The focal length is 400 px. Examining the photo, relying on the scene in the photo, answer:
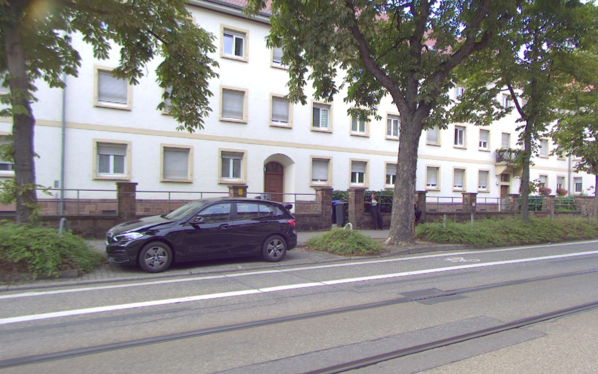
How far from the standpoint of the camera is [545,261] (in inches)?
364

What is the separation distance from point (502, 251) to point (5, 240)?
38.5 feet

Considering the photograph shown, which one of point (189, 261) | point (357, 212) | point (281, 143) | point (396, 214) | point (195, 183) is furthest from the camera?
point (281, 143)

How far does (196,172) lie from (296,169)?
5.48m

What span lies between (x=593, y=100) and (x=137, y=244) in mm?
19016

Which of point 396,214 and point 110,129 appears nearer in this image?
point 396,214

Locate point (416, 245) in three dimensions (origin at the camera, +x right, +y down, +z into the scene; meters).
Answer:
(3.34, 1.59, 11.25)

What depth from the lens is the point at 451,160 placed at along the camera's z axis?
28284mm

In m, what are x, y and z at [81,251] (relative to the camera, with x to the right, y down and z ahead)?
(-4.37, 1.26, 8.09)

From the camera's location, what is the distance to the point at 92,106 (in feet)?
56.3

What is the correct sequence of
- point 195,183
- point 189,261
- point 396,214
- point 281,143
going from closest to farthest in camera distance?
point 189,261
point 396,214
point 195,183
point 281,143

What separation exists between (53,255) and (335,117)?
58.9ft

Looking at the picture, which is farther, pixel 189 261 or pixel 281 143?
pixel 281 143

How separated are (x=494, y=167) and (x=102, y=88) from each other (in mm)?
27014

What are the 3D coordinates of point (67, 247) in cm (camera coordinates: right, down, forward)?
(-442, 112, 772)

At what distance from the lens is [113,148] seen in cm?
1770

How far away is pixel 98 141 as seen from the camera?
17397mm

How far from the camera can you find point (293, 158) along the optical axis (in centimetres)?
2192

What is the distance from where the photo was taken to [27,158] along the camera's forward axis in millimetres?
7837

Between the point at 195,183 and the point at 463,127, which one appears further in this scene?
the point at 463,127

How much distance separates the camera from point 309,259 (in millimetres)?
9489

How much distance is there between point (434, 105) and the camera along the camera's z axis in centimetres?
1199

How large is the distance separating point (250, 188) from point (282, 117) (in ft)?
13.7
